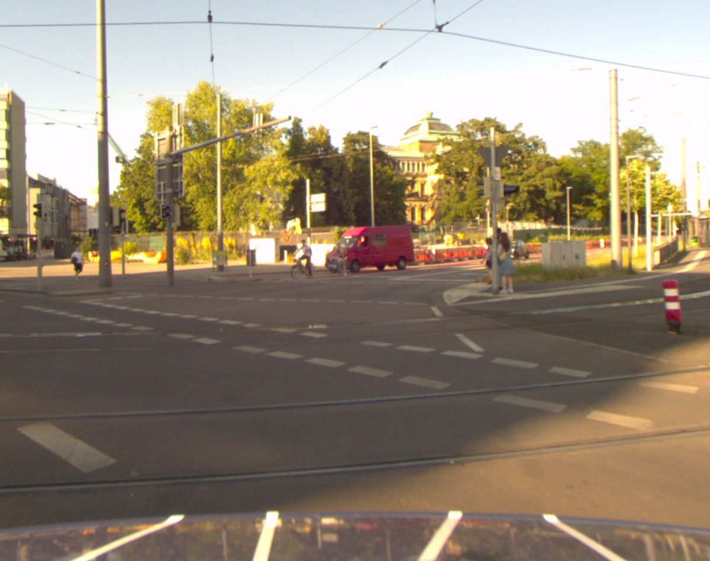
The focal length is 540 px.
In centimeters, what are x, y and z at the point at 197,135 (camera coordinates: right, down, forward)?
(-2025, -1830, 6471)

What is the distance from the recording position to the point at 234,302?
49.6 feet

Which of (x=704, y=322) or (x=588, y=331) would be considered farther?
(x=704, y=322)

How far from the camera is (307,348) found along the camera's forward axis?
344 inches

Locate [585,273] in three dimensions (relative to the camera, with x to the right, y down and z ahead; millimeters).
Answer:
(8076, -300, 21207)

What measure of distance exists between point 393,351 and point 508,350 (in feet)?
5.56

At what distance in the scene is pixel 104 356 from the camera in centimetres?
783

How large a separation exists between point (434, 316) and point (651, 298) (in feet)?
21.7

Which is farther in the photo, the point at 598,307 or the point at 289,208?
the point at 289,208

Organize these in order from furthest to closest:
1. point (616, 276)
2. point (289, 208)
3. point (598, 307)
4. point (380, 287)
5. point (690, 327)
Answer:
point (289, 208)
point (616, 276)
point (380, 287)
point (598, 307)
point (690, 327)

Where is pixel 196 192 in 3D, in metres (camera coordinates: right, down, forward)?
(-19.70, -10.70, 63.13)

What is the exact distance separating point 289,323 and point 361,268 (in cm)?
1901

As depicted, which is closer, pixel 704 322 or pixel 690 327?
pixel 690 327

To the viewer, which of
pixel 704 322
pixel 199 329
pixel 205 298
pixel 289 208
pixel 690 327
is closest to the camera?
pixel 199 329

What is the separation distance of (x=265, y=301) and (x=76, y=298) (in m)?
6.36

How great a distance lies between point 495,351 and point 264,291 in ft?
37.4

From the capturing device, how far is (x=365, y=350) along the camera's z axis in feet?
28.4

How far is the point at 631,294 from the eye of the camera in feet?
53.6

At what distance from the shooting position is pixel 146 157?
68804mm

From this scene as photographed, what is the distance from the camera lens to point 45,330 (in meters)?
9.98

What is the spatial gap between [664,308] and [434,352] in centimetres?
369

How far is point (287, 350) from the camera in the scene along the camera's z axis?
28.1 ft

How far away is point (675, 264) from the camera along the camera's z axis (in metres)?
28.9
